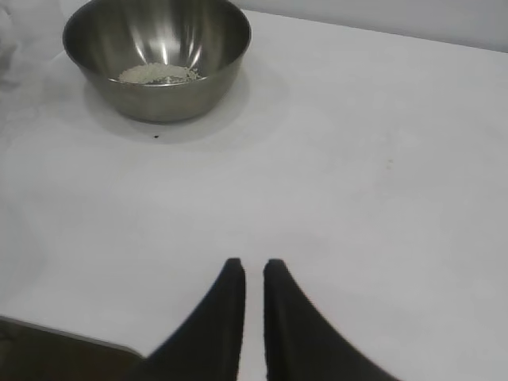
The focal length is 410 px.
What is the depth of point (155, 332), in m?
0.328
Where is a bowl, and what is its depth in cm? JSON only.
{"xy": [159, 98], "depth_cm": 42.7}
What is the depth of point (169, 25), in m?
0.562
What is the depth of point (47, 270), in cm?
35.7
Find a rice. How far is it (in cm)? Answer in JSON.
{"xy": [159, 73], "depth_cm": 55.1}
